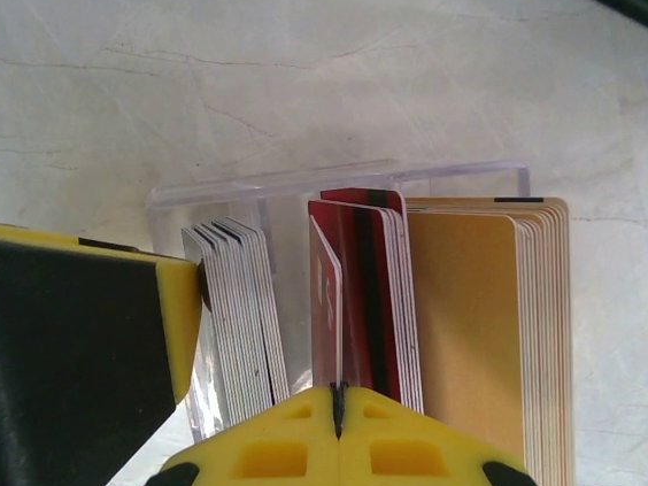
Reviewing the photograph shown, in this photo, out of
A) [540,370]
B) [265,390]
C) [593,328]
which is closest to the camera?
[540,370]

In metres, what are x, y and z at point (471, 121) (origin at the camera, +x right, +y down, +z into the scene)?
(0.055, -0.045, 0.167)

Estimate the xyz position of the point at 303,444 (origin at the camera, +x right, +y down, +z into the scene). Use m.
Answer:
(-0.003, 0.031, 0.069)

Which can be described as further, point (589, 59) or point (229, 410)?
point (589, 59)

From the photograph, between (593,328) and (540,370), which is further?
(593,328)

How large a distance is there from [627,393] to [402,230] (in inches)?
5.89

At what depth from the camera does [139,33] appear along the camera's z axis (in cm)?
16.1

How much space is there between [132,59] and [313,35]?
65mm

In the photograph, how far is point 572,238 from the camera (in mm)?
175

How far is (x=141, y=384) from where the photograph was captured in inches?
3.88

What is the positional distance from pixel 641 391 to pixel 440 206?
139 millimetres

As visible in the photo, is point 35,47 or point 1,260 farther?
point 35,47

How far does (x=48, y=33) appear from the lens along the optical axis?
0.528 feet

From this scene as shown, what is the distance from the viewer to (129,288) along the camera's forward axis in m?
0.10

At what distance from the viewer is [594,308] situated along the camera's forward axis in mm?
180

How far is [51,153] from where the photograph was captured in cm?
16.9

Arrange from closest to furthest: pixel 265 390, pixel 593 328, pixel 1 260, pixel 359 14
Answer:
pixel 1 260 → pixel 265 390 → pixel 359 14 → pixel 593 328

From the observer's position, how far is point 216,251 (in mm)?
118

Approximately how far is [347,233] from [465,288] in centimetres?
3.4

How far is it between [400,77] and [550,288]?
96mm

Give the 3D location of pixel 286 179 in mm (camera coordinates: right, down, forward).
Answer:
(-14, -24, 171)

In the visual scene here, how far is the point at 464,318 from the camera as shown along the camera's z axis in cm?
11.6

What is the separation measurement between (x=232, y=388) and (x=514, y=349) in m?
0.07
